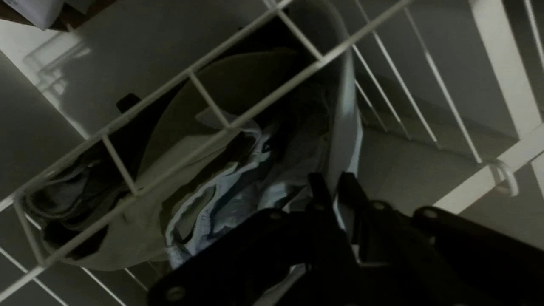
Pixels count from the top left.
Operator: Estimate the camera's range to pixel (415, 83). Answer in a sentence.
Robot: In camera coordinates, pixel (415, 83) has a depth of 10.4 inches.
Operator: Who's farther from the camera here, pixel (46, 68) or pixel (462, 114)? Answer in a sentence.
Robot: Seen from the camera, of pixel (46, 68) and pixel (462, 114) the further one is pixel (46, 68).
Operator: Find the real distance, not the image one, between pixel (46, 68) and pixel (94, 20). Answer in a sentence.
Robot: The vector from pixel (46, 68) to pixel (94, 20) has a length of 3.4 inches.
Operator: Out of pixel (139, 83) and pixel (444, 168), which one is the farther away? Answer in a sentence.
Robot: Between pixel (139, 83) and pixel (444, 168), the more distant from the lens is pixel (139, 83).
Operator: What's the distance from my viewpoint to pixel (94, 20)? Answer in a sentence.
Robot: Relative to the camera, pixel (94, 20) sits at a depth of 15.7 inches.
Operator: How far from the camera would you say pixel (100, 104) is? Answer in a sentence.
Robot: The camera sees pixel (100, 104) at a depth of 16.7 inches.
